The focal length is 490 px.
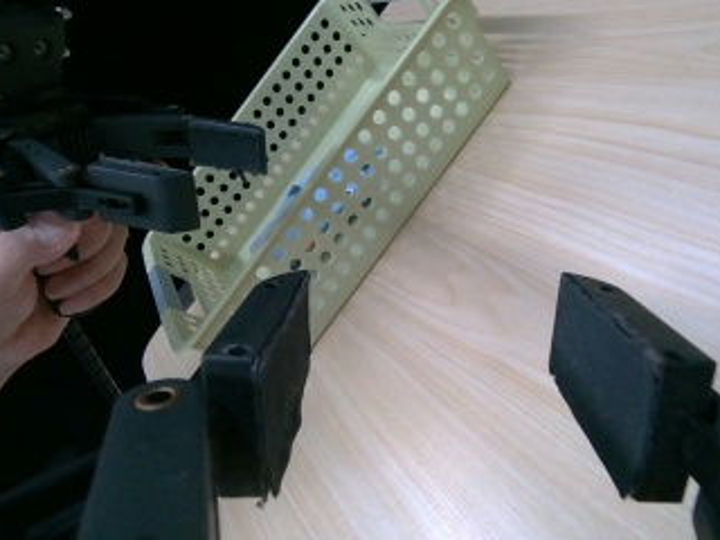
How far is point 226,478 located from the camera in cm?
7.4

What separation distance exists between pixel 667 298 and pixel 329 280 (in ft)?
0.66

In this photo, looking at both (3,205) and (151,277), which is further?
(151,277)

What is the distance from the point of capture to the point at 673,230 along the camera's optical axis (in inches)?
8.36

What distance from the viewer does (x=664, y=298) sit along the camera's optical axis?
0.20 m

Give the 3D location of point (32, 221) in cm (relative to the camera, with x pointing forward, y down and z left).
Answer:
(21.2, -2.0, 13.8)

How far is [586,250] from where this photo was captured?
0.24 m

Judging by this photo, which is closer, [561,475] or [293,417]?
[293,417]

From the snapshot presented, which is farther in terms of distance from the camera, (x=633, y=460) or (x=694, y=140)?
(x=694, y=140)

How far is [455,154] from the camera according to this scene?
0.34m

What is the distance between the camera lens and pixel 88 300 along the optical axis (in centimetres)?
27.1

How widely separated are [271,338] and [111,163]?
0.14m

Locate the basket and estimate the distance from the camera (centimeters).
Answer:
(358, 145), 30.1 centimeters

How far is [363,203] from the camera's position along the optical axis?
1.061 feet

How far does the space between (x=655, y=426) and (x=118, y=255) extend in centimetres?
27.0

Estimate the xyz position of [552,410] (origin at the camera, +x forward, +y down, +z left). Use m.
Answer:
(0.214, 0.063, -0.086)

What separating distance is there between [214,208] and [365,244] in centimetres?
20.5

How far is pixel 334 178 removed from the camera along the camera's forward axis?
308 mm
